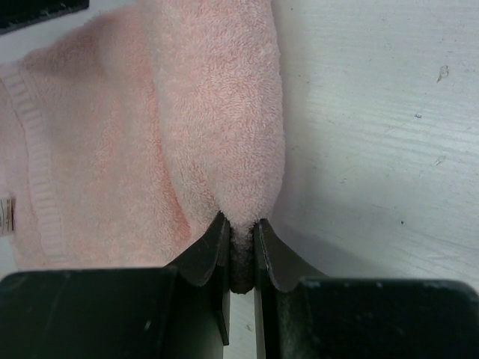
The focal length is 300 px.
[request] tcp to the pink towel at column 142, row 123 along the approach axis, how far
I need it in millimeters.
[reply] 52 millimeters
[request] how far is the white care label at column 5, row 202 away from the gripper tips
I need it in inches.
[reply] 8.3 inches
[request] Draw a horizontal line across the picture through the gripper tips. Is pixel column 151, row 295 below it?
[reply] yes
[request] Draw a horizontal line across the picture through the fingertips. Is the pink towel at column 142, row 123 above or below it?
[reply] above
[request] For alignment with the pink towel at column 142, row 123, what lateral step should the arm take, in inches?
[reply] 2.3 inches left
